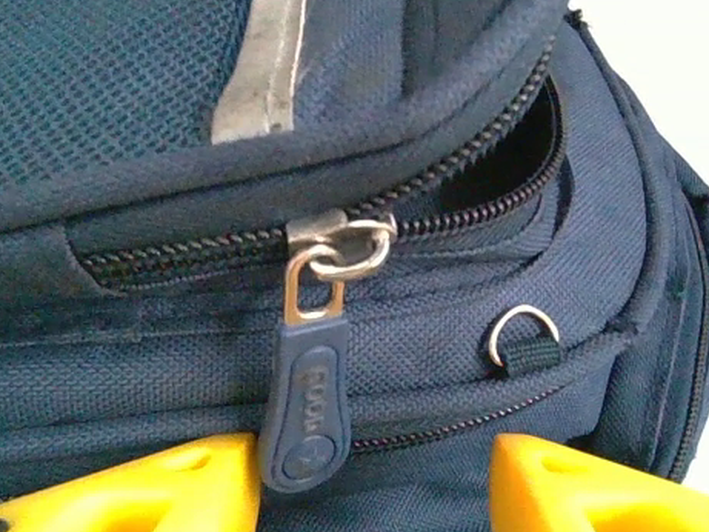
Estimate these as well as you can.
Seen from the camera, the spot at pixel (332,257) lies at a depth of 7.3 cm.
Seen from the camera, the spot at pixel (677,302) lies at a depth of 14.5 cm.
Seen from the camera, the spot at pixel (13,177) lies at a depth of 7.2 cm.
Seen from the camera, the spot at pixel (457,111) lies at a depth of 6.4 cm.
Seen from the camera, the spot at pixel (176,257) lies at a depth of 7.3 cm.
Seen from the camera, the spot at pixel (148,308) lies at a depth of 8.6 cm.
